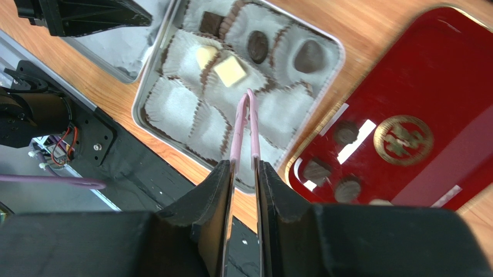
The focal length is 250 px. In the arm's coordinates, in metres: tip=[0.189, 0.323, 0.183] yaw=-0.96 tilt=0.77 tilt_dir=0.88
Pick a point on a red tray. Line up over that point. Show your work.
Red tray: at (420, 102)
Going straight down, the gripper lands at: (275, 134)
Offset right in the image ≈ 0.150 m
Offset up in the image ≈ 0.035 m
Image right, in the arm's axes = (cos(yaw), sin(yaw)) = (cos(-0.96), sin(-0.96)) = (0.574, -0.819)
Image up, in the arm's axes = (-sin(yaw), cos(yaw)) = (0.819, 0.574)
Move = offset right × image right + offset up × image up = 0.150 × (0.574, -0.819) + 0.035 × (0.819, 0.574) = (0.115, -0.103) m
New position = tip + move = (0.189, 0.323) + (0.115, -0.103) = (0.304, 0.220) m
Distance to move = √(0.115² + (-0.103)²) = 0.154 m
Lined up to begin with (within 0.02 m)? 0.154 ≥ 0.02, so no
